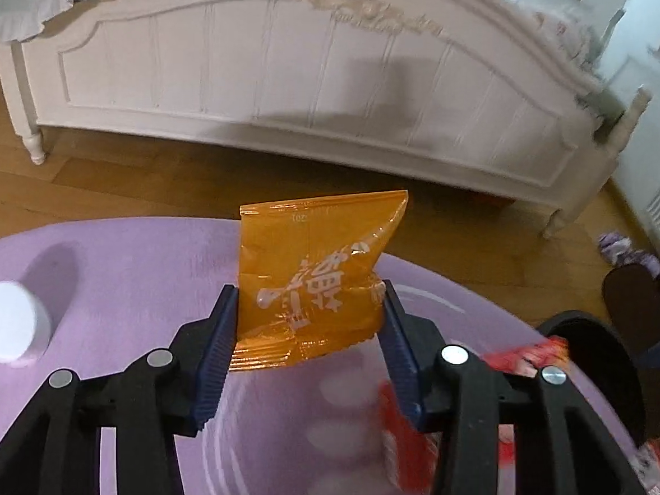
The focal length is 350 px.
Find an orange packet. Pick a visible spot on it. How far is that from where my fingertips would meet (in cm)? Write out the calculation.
Where the fingertips would meet: pixel (307, 297), depth ≈ 13.1 cm
Orange packet: pixel (310, 286), depth ≈ 10.8 cm
Ahead = object depth - fingertip depth = 10.8 - 13.1 = -2.3 cm
Right of the fingertips ≈ 0.1 cm
Down from the fingertips ≈ -1.0 cm
Straight-line distance = sqrt(ahead^2 + right^2 + down^2) = sqrt((-2.3)^2 + 0.1^2 + (-1.0)^2) = 2.5 cm
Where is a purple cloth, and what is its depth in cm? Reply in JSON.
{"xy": [282, 476], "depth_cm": 10.5}
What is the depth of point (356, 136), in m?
0.86
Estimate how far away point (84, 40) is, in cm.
63.4
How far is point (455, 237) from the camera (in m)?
1.02
